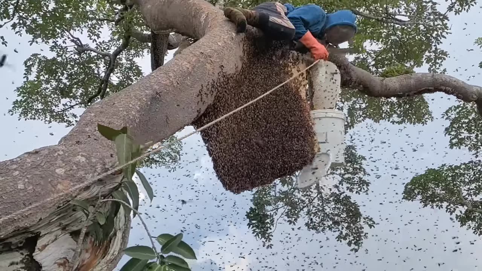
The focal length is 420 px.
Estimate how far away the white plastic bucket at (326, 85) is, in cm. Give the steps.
Opposite edges: (324, 60), (324, 109)
Actual size: about 22.6 cm
Size in pixels = 109 - 60 = 49 px
Depth = focal length * actual size / size in pixels = 420 * 22.6 / 49 = 193.7 cm
